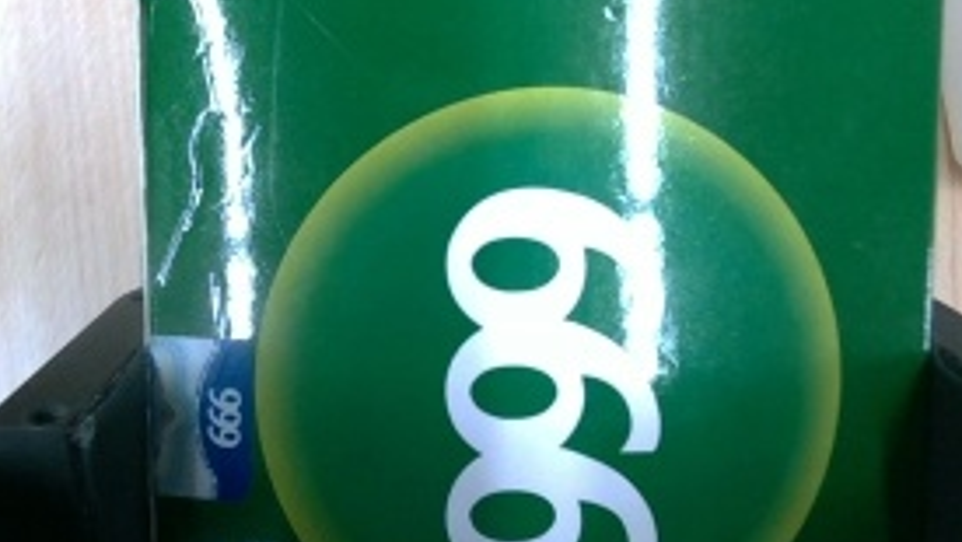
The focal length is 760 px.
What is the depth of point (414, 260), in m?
0.07
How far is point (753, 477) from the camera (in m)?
0.08
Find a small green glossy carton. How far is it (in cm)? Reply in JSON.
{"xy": [540, 141], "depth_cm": 7.3}
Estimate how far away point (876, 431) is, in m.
0.08
